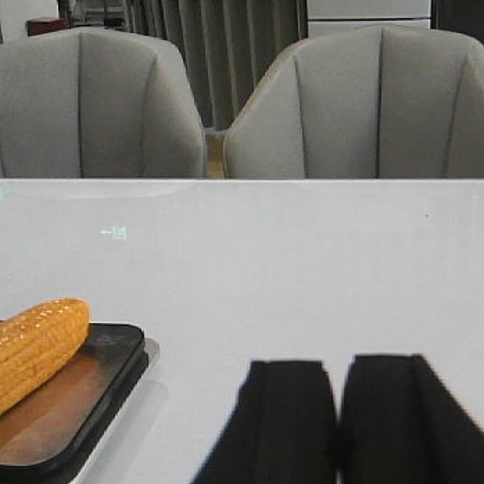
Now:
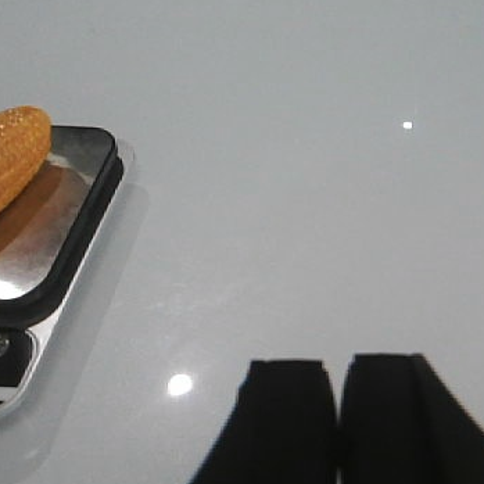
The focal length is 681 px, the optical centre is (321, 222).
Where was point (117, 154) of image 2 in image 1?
[144, 348]
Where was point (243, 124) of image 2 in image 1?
[261, 332]
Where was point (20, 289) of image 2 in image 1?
[40, 457]
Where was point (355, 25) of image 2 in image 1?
[365, 256]
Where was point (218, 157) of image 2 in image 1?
[236, 359]
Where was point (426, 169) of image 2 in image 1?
hidden
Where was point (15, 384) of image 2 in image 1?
out of view
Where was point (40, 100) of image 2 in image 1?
hidden
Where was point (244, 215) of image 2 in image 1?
hidden
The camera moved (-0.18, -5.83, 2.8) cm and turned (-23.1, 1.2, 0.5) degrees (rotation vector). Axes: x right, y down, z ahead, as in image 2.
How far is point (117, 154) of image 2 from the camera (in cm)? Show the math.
Match in image 1: (144, 348)
Lens distortion: small
With the camera's turn undone = (144, 348) rotated by (23.1, -1.2, -0.5) degrees = (127, 71)
Disparity in y = 71 − 154 = -83 px
Pixels from centre = 71 − 222 = -151 px
Depth = (focal length × move down − pixels from centre × move ahead) / disparity = (681 × (-5.83) − (-151) × 2.8) / (-83) = (-3970.23 − (-422.8)) / (-83) = -3547.43 / (-83) = 42.7 cm
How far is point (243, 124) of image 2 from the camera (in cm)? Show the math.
Match in image 1: (261, 332)
Lens distortion: small
With the camera's turn undone = (261, 332) rotated by (23.1, -1.2, -0.5) degrees = (245, 54)
Disparity in y = 54 − 124 = -70 px
Pixels from centre = 54 − 222 = -168 px
Depth = (focal length × move down − pixels from centre × move ahead) / disparity = (681 × (-5.83) − (-168) × 2.8) / (-70) = (-3970.23 − (-470.4)) / (-70) = -3499.83 / (-70) = 50.0 cm
